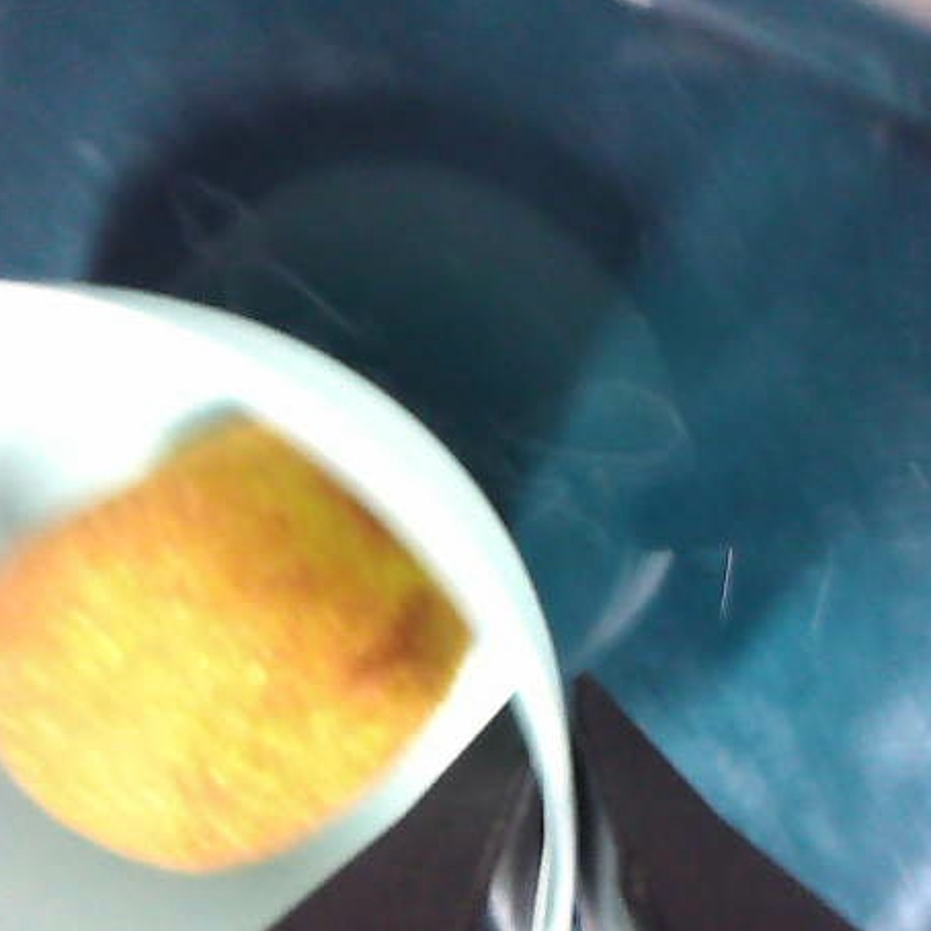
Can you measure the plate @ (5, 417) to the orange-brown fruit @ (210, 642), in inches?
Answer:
They're about 2 inches apart.
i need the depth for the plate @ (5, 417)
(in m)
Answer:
Close to 0.13 meters.
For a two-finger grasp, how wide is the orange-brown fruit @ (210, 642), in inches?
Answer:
Roughly 2 inches.
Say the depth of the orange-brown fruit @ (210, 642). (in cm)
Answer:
Roughly 11 centimeters from the viewpoint.
